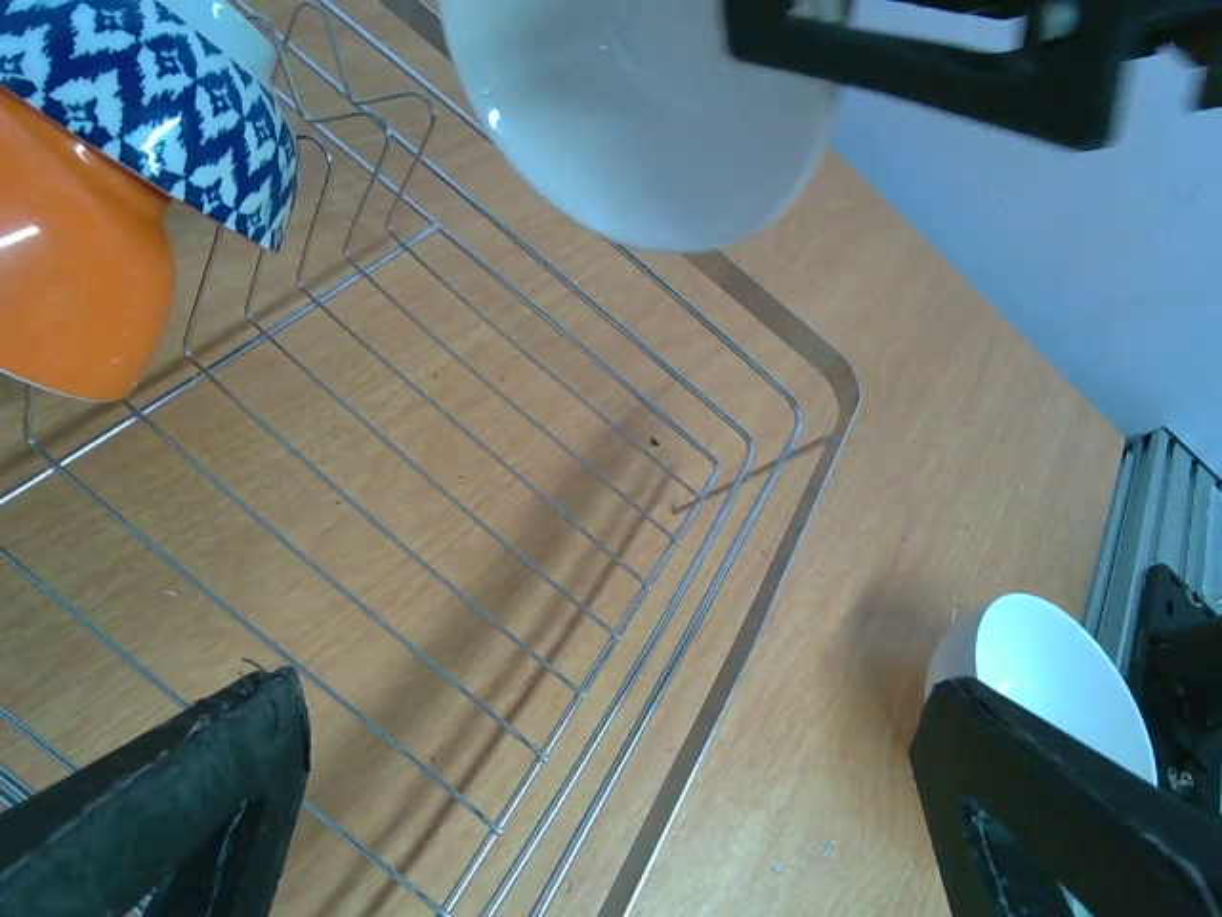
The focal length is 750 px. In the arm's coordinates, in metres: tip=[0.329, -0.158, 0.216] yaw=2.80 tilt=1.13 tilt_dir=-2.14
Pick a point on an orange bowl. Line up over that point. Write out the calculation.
Orange bowl: at (86, 256)
Spot straight below the gripper: (343, 878)
Offset right in the picture ≈ -0.114 m
Offset up in the picture ≈ 0.129 m
Picture right, in the arm's axes = (cos(yaw), sin(yaw)) = (cos(2.80), sin(2.80)) = (-0.942, 0.335)
Picture up, in the arm's axes = (-sin(yaw), cos(yaw)) = (-0.335, -0.942)
Move = offset right × picture right + offset up × picture up = -0.114 × (-0.942, 0.335) + 0.129 × (-0.335, -0.942) = (0.064, -0.160) m
Target = tip + move = (0.329, -0.158) + (0.064, -0.160) = (0.393, -0.318) m
Length of the move = √(0.064² + (-0.160)²) = 0.172 m
Lined up to begin with (within 0.02 m)? 0.172 ≥ 0.02, so no
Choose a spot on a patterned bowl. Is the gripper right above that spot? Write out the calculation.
Patterned bowl: at (121, 71)
Spot straight below the gripper: (343, 878)
Offset right in the picture ≈ -0.118 m
Offset up in the picture ≈ 0.169 m
Picture right, in the arm's axes = (cos(yaw), sin(yaw)) = (cos(2.80), sin(2.80)) = (-0.942, 0.335)
Picture up, in the arm's axes = (-sin(yaw), cos(yaw)) = (-0.335, -0.942)
Move = offset right × picture right + offset up × picture up = -0.118 × (-0.942, 0.335) + 0.169 × (-0.335, -0.942) = (0.055, -0.199) m
Target = tip + move = (0.329, -0.158) + (0.055, -0.199) = (0.384, -0.357) m
Length of the move = √(0.055² + (-0.199)²) = 0.206 m
Lined up (within 0.02 m)? 0.206 ≥ 0.02, so no
